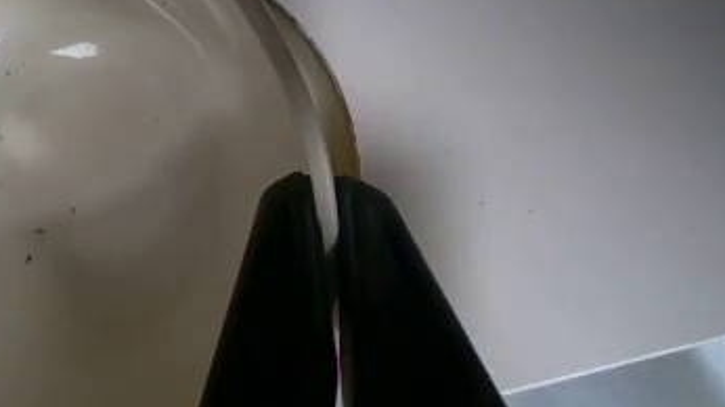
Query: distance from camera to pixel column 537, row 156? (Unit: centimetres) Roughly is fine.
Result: 20 cm
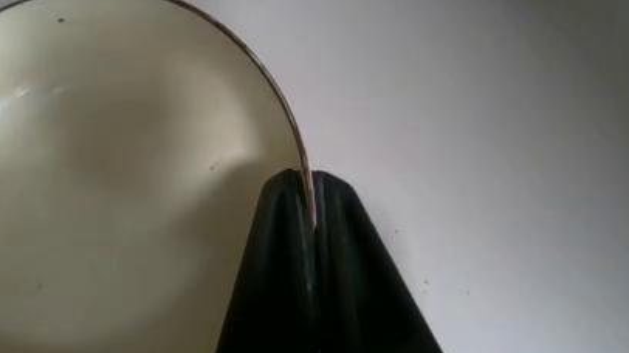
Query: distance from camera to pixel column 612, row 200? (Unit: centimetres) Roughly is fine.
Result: 17 cm
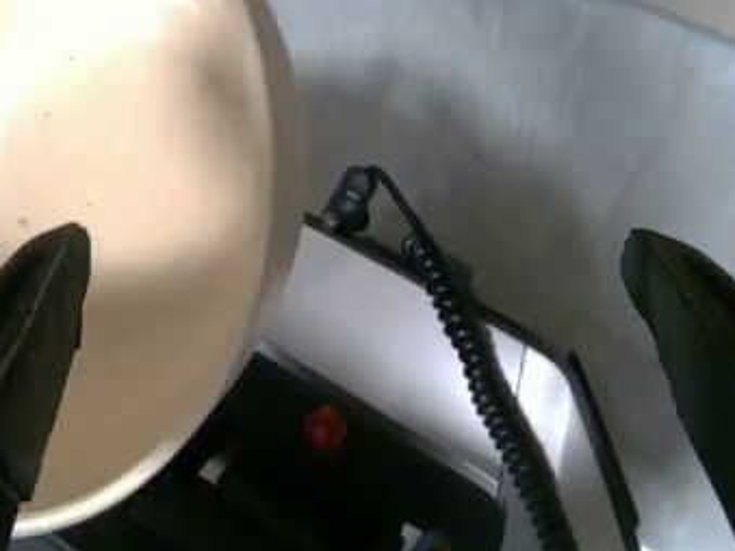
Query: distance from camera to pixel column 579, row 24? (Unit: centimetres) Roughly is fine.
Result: 64 cm
